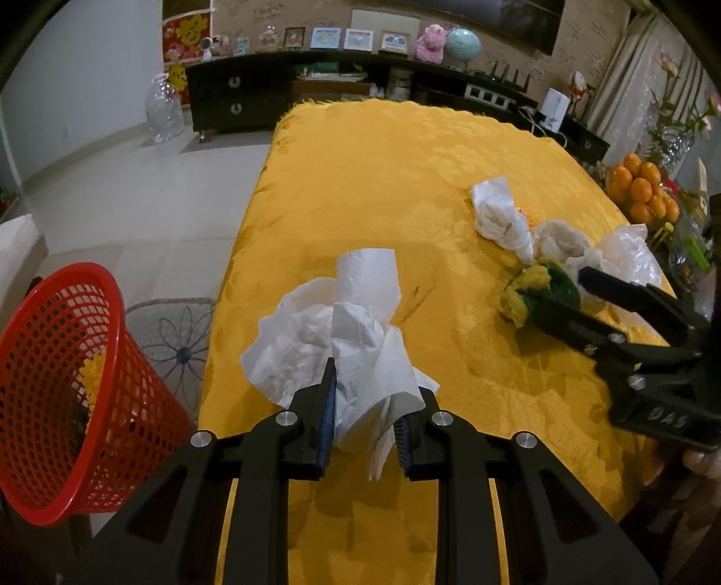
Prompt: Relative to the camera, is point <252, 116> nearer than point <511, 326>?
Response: no

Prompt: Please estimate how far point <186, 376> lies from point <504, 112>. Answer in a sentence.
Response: Going straight from point <186, 376> to point <504, 112> covers 151.6 cm.

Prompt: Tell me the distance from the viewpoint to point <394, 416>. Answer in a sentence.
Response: In camera coordinates, point <394, 416> has a depth of 8.2 cm.

